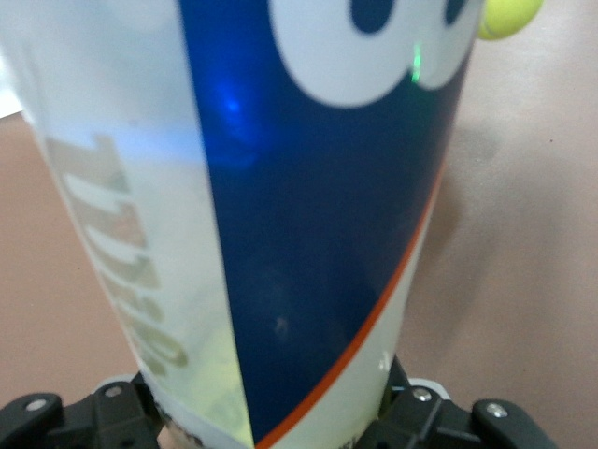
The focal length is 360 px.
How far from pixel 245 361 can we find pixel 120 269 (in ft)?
0.097

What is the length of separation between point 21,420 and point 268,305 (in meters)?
0.083

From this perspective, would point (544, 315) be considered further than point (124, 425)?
Yes

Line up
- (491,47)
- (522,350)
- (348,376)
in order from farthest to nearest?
(491,47) → (522,350) → (348,376)

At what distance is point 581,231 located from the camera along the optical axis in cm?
26.7

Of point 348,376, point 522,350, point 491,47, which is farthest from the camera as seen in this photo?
point 491,47

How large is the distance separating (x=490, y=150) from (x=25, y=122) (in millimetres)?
479

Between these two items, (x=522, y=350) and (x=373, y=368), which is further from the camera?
(x=522, y=350)

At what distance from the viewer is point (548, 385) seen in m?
0.184

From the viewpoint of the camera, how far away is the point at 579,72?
494mm

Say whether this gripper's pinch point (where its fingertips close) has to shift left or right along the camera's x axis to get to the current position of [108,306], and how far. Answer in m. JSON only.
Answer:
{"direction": "left", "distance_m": 0.106}

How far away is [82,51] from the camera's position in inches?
1.93

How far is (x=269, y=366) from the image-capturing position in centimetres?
7.2

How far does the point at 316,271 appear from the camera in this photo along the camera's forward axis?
6.6 centimetres

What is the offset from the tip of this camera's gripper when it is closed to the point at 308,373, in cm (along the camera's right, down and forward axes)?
(1.2, -3.2, -8.8)

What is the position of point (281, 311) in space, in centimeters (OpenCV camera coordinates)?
(-0.4, 1.5, 6.7)

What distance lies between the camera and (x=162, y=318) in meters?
0.071

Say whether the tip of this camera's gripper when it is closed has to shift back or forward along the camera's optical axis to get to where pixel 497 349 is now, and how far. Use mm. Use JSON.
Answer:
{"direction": "forward", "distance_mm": 34}

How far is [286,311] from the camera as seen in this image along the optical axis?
67 mm

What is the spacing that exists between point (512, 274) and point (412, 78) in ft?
0.728

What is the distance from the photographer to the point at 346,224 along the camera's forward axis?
0.212ft

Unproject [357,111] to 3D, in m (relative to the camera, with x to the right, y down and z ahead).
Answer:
(0.009, -0.018, 0.056)

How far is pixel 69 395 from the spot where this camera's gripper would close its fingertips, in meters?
0.109

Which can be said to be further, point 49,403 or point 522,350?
point 522,350

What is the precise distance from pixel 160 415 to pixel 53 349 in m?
0.117

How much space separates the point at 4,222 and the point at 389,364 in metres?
0.297

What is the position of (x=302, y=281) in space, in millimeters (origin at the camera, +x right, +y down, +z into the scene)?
(0, 9, 65)
